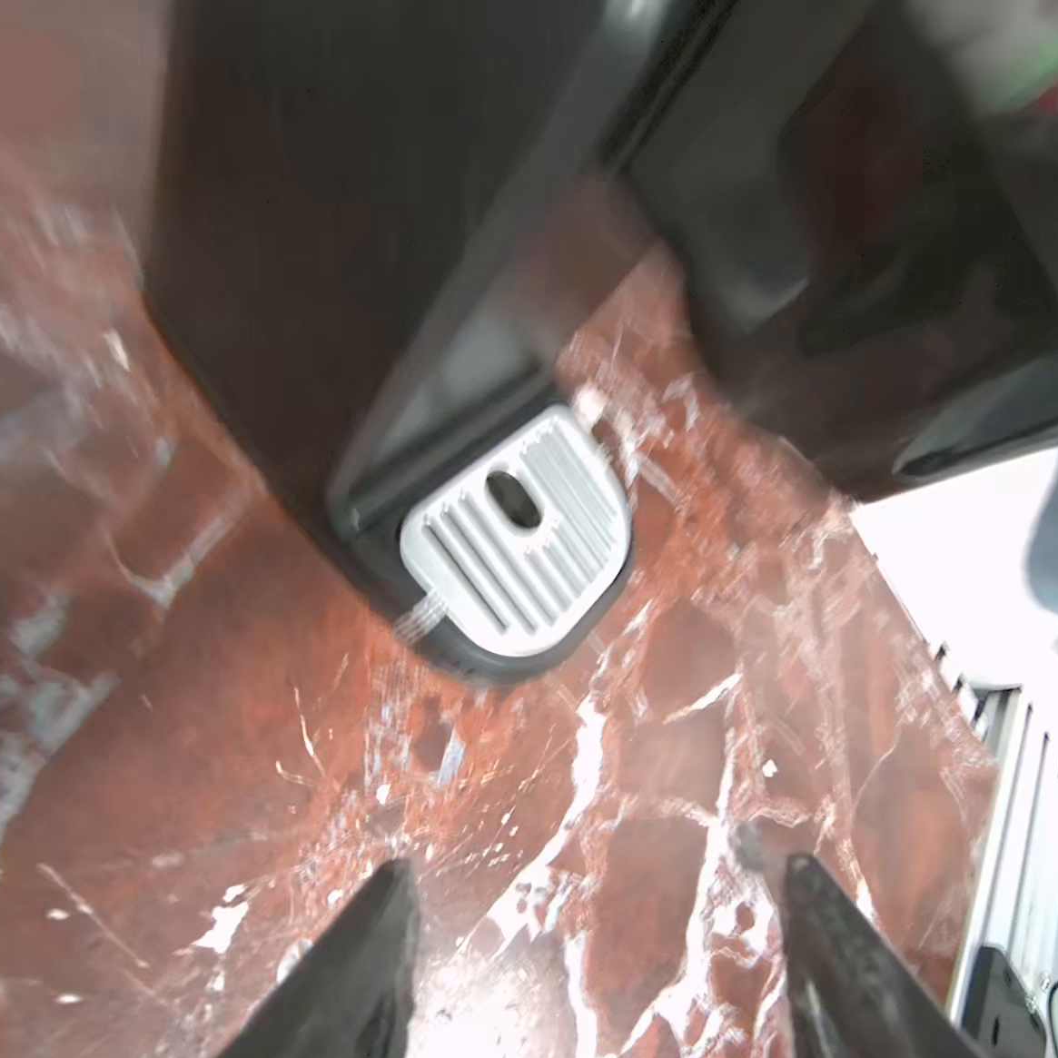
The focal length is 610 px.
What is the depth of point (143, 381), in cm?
19.6
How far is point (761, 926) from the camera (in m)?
0.286
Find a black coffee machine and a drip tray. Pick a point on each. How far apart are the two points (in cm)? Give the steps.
Black coffee machine: at (424, 168), depth: about 11.4 cm
Drip tray: at (515, 538), depth: about 23.6 cm
Difference across the image: about 6.4 cm
Depth difference = 23.6 - 11.4 = 12.2 cm
Total distance = sqrt(difference across the image^2 + depth difference^2) = sqrt(6.4^2 + 12.2^2) = 13.8 cm
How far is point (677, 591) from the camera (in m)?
0.315
